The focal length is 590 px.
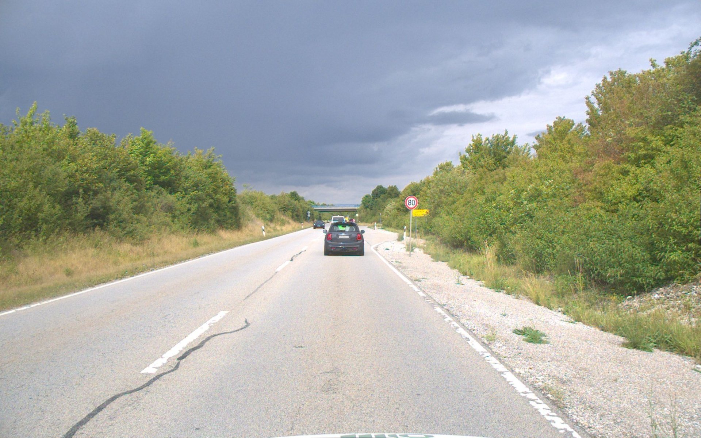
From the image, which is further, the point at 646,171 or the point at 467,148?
the point at 467,148

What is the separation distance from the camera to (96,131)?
101 feet

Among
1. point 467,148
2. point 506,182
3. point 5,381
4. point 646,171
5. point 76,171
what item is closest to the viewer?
point 5,381

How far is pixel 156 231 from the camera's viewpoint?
32508mm

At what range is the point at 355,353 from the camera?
683 centimetres

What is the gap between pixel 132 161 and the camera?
31.4m

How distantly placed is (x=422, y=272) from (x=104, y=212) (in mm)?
15824

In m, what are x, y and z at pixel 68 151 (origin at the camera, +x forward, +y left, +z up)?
(24.77, 12.12, 2.57)

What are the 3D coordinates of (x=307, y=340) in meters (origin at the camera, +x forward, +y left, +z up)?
(7.55, 0.62, -1.53)

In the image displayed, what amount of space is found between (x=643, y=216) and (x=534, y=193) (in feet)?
21.9

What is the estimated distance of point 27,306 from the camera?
10757 millimetres

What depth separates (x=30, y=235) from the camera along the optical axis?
65.2ft

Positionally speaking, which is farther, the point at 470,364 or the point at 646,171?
the point at 646,171

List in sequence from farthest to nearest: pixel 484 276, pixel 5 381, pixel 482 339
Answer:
1. pixel 484 276
2. pixel 482 339
3. pixel 5 381

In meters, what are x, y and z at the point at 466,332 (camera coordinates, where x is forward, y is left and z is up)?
(8.01, -1.50, -1.52)

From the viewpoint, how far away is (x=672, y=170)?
12.3m

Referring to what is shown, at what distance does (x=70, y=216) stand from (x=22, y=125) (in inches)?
148

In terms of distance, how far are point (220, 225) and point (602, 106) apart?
118 feet

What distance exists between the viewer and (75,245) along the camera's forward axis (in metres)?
22.2

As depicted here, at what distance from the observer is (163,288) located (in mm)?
13493

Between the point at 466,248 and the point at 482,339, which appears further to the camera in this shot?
the point at 466,248

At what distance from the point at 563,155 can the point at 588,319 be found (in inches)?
576

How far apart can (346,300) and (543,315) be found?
3626 mm
